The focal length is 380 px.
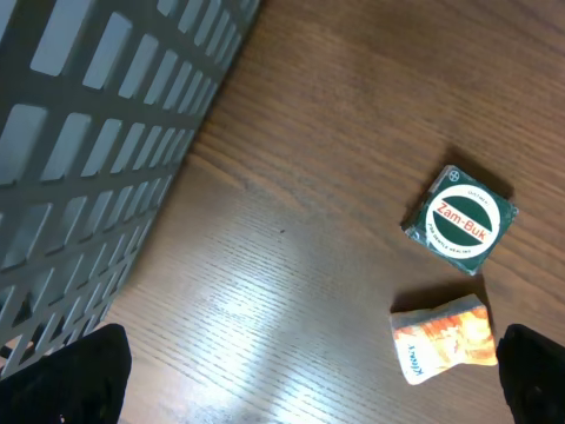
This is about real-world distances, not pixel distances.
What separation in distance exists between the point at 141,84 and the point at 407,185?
0.212 meters

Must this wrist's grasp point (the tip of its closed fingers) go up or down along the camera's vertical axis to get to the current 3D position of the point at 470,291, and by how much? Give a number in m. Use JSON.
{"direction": "down", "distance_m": 0.032}

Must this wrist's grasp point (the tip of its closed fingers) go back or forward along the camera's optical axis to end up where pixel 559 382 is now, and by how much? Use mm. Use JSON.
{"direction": "back", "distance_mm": 29}

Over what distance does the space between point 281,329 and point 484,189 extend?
0.201m

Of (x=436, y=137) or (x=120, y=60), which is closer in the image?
(x=120, y=60)

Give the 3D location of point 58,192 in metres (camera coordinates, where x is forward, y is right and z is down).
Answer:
(0.159, -0.089, -0.008)

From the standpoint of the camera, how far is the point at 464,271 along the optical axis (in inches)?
11.15

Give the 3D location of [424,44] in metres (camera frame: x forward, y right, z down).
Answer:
(0.293, 0.112, -0.132)

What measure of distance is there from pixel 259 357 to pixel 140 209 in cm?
16.6

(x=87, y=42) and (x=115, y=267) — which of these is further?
(x=115, y=267)

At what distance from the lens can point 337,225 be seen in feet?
1.041

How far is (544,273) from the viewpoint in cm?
29.7

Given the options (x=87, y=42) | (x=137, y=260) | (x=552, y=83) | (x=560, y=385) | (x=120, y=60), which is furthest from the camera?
(x=137, y=260)

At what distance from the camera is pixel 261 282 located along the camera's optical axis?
1.088 ft

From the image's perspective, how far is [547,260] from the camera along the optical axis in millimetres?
296

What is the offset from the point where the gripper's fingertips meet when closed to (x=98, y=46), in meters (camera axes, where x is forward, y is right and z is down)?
(0.040, -0.069, -0.091)

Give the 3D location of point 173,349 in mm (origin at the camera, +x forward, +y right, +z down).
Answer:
(350, -97, 123)

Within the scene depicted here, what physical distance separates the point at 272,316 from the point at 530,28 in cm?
31.1

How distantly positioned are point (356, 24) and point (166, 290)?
27.4cm

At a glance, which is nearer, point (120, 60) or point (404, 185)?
point (120, 60)

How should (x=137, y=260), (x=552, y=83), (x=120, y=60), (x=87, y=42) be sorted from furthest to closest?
(x=137, y=260)
(x=552, y=83)
(x=120, y=60)
(x=87, y=42)

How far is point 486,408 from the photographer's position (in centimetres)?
31.6

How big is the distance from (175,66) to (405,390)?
0.308 metres

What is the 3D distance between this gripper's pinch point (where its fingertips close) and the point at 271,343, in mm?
255

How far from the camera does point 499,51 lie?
0.285 m

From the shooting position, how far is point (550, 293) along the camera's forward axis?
298 millimetres

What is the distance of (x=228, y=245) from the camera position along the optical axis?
33.2cm
